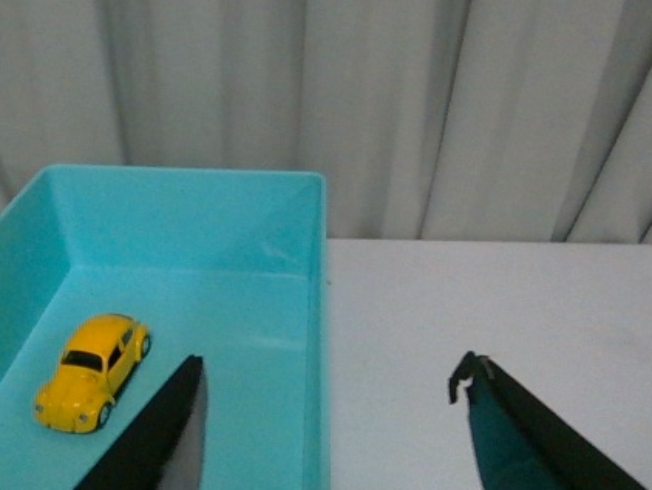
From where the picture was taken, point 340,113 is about 53.9 cm away.
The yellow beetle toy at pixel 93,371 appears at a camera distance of 39.0 cm.
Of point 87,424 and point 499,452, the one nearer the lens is point 499,452.
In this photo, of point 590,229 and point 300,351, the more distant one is point 590,229.
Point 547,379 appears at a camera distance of 47.7 cm.
